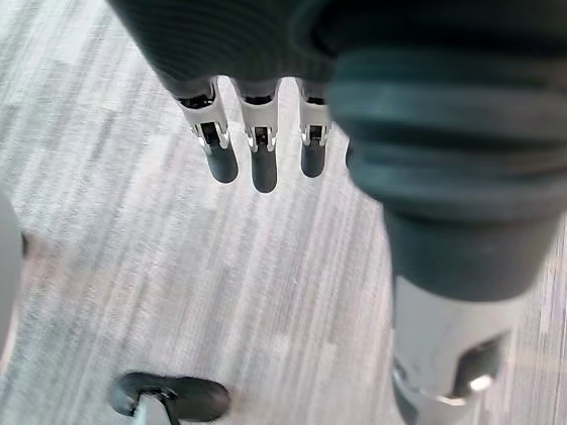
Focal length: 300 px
Input: What is the Euclidean distance between the spot at (57, 147) and the spot at (199, 310)? Measure in cm. Round it. Use a full sentence.
Output: The direct distance between the spot at (57, 147) and the spot at (199, 310) works out to 36 centimetres.
Input: Give me the depth of the spot at (199, 310). Measure in cm. Round it. Use a full sentence.
Output: The distance from the camera to the spot at (199, 310) is 52 centimetres.
Input: Of the spot at (57, 147) and the spot at (137, 26), which is a longer way from the camera? Use a full sentence.
Output: Of the spot at (57, 147) and the spot at (137, 26), the more remote from the camera is the spot at (57, 147).
Input: What's the depth to the spot at (164, 132)? Measure in cm. Round it. Use a full sentence.
Output: The estimated depth of the spot at (164, 132) from the camera is 56 centimetres.
Input: Give me the range from the camera to the spot at (6, 409). Measure in cm. Round it. Tell me briefly.
Output: The spot at (6, 409) is at a depth of 42 centimetres.
Input: How far are the spot at (336, 275) and the spot at (137, 26) from each other? Measure in cm. Round it. Use a full sentence.
Output: Going straight from the spot at (336, 275) to the spot at (137, 26) covers 57 centimetres.
Input: Say the depth of the spot at (336, 275). Measure in cm. Round it. Use a full sentence.
Output: Measured from the camera, the spot at (336, 275) is 60 centimetres away.
